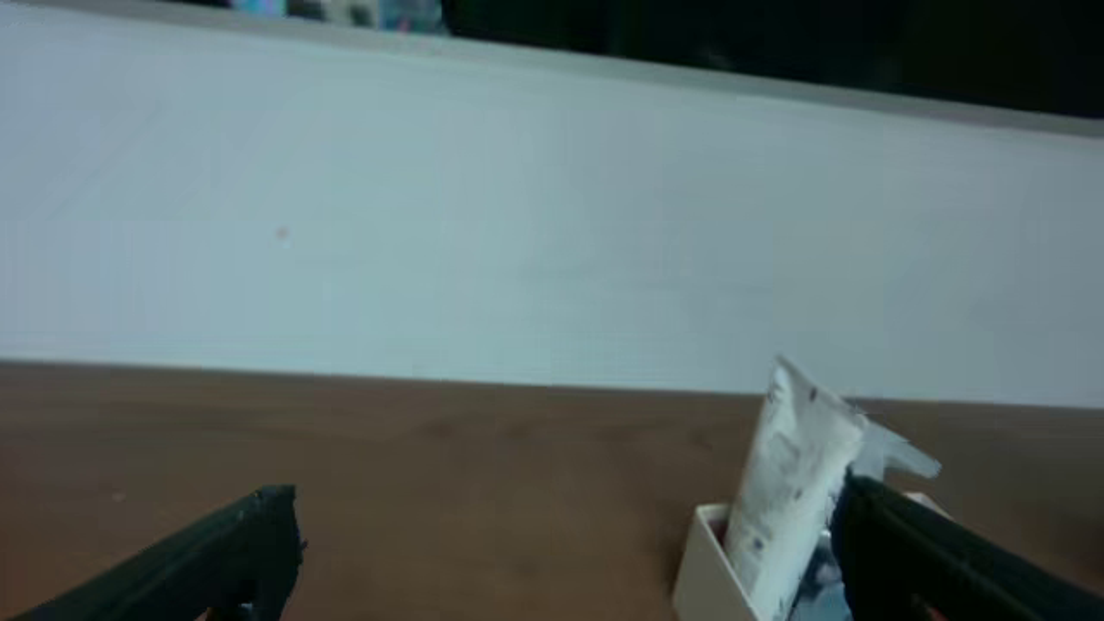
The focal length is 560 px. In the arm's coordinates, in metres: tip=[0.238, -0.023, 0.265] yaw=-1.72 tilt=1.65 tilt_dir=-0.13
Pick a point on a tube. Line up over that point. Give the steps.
Tube: at (792, 483)
Spot straight below the gripper: below the image
Gap right in the image ≈ 0.150 m
Gap up in the image ≈ 0.180 m
Image right, in the arm's axes = (cos(yaw), sin(yaw)) = (cos(-1.72), sin(-1.72)) = (-0.149, -0.989)
Image up, in the arm's axes = (-sin(yaw), cos(yaw)) = (0.989, -0.149)
Move = gap right × image right + gap up × image up = 0.150 × (-0.149, -0.989) + 0.180 × (0.989, -0.149) = (0.156, -0.175) m
Target = tip + move = (0.238, -0.023) + (0.156, -0.175) = (0.394, -0.198) m
Distance to move = √(0.156² + (-0.175)²) = 0.234 m
Already lined up (within 0.02 m)? 0.234 ≥ 0.02, so no
